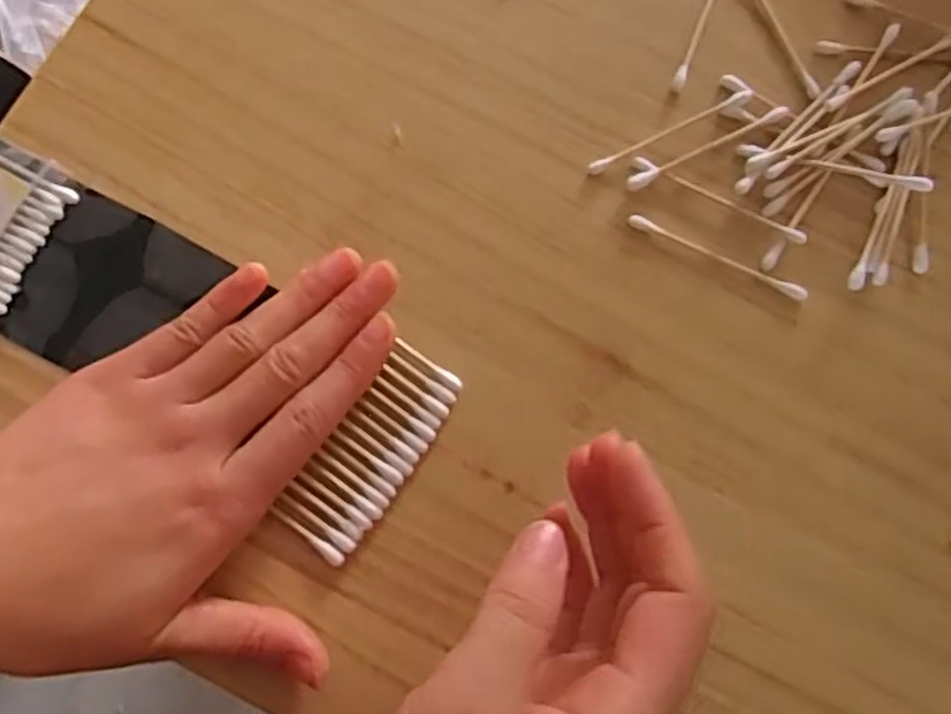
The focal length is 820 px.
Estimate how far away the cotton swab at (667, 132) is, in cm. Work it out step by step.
Edge pixels: (586, 173), (753, 92)
Actual span ≈ 7.2 cm
Span in pixels = sqrt((753 - 586)^2 + (173 - 92)^2) = 186 px
Distance from the camera = focal length * actual span / span in pixels = 820 * 7.2 / 186 = 31.7 cm
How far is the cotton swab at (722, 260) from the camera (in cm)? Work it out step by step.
Edge pixels: (628, 218), (806, 297)
Actual span ≈ 7.3 cm
Span in pixels = sqrt((806 - 628)^2 + (297 - 218)^2) = 195 px
Distance from the camera = focal length * actual span / span in pixels = 820 * 7.3 / 195 = 30.7 cm
